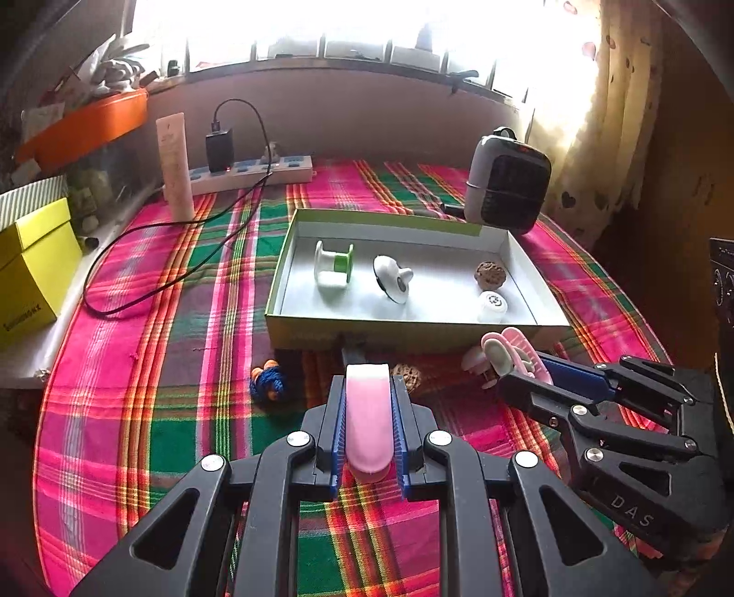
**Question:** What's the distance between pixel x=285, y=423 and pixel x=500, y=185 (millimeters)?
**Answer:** 346mm.

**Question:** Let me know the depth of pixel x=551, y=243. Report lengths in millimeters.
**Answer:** 379mm.

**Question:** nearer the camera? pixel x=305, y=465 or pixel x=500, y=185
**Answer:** Pixel x=305, y=465.

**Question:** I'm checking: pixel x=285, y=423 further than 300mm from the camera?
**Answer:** No.

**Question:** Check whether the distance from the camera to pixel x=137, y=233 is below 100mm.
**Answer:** No.

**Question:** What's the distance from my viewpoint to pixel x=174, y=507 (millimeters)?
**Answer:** 46mm.

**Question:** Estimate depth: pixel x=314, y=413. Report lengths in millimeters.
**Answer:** 94mm.

